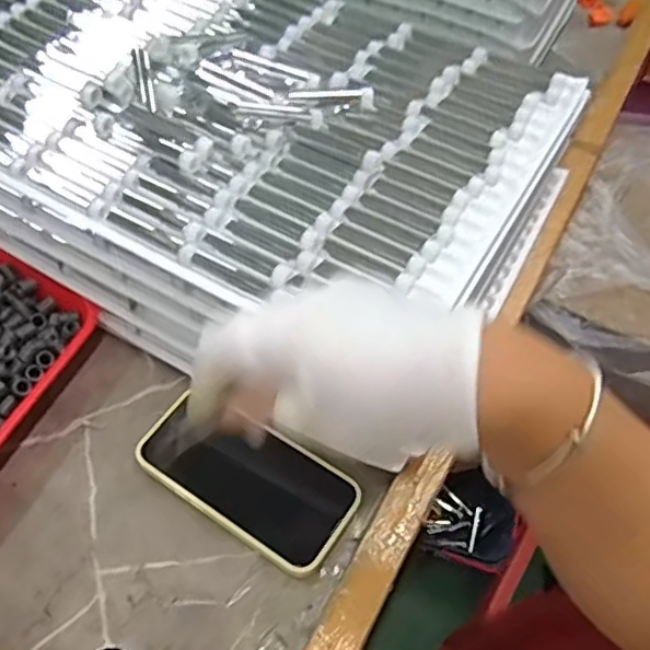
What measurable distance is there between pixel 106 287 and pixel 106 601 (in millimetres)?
213

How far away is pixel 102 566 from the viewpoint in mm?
419

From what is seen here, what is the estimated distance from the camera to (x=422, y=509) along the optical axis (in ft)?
1.412

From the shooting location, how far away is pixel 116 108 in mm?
467

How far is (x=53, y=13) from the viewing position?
55.0 cm

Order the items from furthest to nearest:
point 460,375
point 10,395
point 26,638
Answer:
1. point 10,395
2. point 26,638
3. point 460,375

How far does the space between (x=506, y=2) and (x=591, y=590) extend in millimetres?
517

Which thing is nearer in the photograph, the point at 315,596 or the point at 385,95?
the point at 315,596

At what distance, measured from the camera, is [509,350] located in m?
0.285

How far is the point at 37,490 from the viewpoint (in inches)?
17.52

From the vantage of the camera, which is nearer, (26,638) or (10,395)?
(26,638)

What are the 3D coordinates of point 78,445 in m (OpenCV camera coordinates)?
(-0.179, 0.088, 0.467)

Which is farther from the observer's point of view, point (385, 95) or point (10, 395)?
point (385, 95)

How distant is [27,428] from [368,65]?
382 mm

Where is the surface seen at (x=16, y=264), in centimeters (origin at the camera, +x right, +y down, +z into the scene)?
(-24.0, -4.7, 50.7)

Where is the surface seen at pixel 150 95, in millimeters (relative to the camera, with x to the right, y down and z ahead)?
(-124, -161, 476)

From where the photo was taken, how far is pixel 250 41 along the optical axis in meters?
0.545

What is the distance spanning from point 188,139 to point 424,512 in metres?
0.295

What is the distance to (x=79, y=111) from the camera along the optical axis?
47.1 centimetres

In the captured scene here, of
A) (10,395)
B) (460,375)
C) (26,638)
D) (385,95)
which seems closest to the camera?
(460,375)

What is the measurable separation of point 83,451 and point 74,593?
100 mm

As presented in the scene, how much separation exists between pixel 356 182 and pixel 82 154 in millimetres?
186

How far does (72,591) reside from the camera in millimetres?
409
